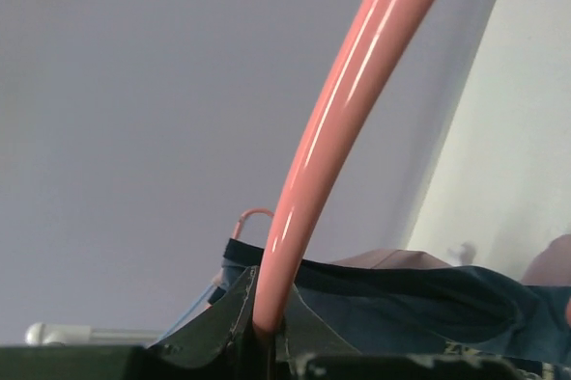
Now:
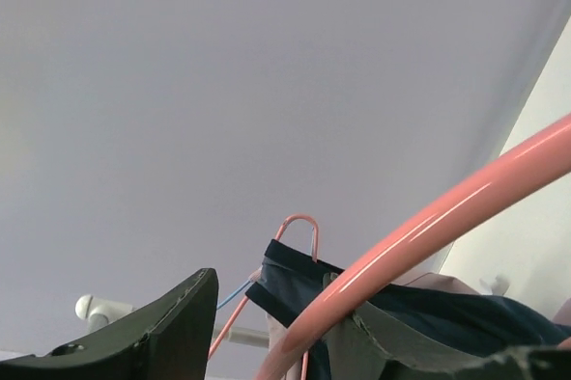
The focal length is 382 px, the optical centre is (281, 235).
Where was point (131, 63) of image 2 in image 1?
[53, 62]
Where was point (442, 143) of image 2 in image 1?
[395, 116]
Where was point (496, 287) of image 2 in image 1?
[463, 255]
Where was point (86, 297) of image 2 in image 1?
[37, 326]
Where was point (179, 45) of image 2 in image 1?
[104, 39]
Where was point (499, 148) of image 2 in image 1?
[451, 115]
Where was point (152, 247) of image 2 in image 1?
[107, 260]
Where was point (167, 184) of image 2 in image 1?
[114, 191]
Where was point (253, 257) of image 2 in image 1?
[218, 255]
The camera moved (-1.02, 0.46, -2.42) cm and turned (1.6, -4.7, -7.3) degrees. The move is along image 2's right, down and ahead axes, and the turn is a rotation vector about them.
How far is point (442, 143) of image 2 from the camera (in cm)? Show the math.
Match in image 1: (395, 116)
Lens distortion: small
With the camera's turn undone = (395, 116) rotated by (-1.6, 4.7, 7.3) degrees = (443, 142)
Disparity in x = 443 - 442 = 1 px, too small to triangulate
Estimated depth: about 65.0 cm
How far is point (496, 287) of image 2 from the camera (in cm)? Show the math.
Match in image 1: (463, 255)
Lens distortion: small
With the camera's turn undone = (463, 255) rotated by (-1.6, 4.7, 7.3) degrees = (499, 293)
Disparity in y = 293 - 287 = 6 px, too small to triangulate
Estimated depth: about 55.7 cm
